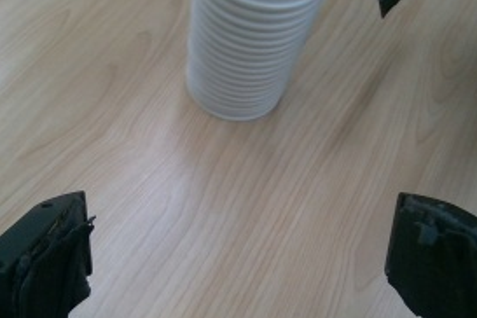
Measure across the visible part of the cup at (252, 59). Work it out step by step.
Real size: about 6.9 cm
Edge pixels: (187, 59), (296, 59)
Size in pixels = 296 - 187 = 109 px
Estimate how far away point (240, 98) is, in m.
0.251
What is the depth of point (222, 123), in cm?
27.0
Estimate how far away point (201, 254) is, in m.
0.231
